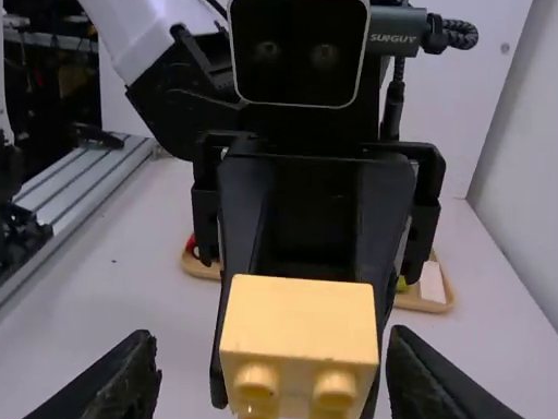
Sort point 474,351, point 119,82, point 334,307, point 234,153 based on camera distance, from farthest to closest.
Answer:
point 119,82 → point 474,351 → point 234,153 → point 334,307

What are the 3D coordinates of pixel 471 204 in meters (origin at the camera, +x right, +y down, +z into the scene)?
(0.406, -0.011, 0.909)

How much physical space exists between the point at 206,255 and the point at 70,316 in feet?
1.21

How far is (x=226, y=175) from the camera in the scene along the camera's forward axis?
0.15 meters

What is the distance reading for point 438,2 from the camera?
2.441ft

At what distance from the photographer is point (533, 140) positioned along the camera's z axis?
71.2 cm

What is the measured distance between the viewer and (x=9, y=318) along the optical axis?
471 millimetres

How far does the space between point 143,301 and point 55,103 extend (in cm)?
166.7

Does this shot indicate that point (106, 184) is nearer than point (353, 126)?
No

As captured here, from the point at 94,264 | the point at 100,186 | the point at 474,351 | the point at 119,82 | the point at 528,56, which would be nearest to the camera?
the point at 474,351

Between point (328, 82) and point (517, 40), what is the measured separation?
31.06 inches

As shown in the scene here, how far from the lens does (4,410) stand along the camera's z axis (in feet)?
1.24

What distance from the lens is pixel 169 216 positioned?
2.310 feet

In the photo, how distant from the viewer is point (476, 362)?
1.661 feet

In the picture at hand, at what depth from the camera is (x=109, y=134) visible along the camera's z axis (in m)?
0.83

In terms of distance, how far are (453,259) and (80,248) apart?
57.5 centimetres

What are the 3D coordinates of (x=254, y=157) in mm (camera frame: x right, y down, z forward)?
(-9, -20, 161)

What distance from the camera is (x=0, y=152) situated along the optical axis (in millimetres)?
395

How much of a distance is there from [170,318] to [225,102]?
1.109 feet

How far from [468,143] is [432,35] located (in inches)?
31.35

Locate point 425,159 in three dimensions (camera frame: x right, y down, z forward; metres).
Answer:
(0.059, -0.020, 0.173)

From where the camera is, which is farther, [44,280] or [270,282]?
[44,280]

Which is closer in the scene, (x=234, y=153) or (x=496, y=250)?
(x=234, y=153)
